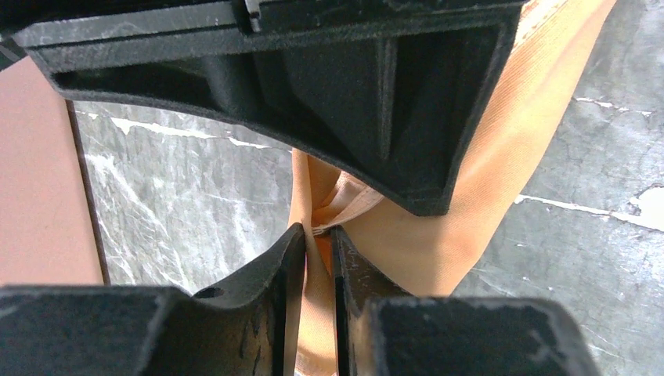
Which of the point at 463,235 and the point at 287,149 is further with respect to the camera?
the point at 287,149

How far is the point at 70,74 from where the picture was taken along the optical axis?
0.241ft

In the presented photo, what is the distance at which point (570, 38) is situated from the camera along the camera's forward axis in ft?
0.34

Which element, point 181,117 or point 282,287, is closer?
point 282,287

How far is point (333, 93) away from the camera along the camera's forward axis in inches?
3.51

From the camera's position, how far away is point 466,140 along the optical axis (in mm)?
95

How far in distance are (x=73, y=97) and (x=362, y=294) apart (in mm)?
78

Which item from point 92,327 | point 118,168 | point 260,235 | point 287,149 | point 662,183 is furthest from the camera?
point 118,168

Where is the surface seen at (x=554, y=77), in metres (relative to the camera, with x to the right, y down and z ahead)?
(0.074, -0.037, 0.111)

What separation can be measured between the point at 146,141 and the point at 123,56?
0.593 ft

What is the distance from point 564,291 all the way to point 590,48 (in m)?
0.09

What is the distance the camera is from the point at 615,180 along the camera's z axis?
0.11 metres

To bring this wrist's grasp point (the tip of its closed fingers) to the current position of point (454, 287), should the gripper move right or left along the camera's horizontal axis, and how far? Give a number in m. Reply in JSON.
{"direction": "right", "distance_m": 0.058}

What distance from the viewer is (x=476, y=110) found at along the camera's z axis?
0.08 m

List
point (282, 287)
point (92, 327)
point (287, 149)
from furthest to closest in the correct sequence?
point (287, 149)
point (282, 287)
point (92, 327)

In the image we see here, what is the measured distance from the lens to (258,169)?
0.19 m

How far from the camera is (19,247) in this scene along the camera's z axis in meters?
0.23

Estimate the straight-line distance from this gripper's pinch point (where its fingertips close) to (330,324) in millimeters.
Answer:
43

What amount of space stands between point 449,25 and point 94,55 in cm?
7.0

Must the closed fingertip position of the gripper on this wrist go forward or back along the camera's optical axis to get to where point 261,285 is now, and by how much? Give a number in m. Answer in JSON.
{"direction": "back", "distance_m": 0.069}

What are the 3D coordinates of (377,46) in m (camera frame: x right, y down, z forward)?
(0.011, -0.033, 0.077)

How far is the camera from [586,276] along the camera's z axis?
0.12 m

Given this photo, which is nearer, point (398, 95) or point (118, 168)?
point (398, 95)

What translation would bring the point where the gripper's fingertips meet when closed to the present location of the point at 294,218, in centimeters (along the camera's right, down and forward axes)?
(-1.1, -0.4, 0.9)

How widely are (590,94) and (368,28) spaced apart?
0.10 m

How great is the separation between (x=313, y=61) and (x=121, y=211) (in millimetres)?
240

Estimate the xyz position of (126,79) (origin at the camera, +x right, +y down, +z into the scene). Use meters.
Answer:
(-0.047, -0.025, 0.076)
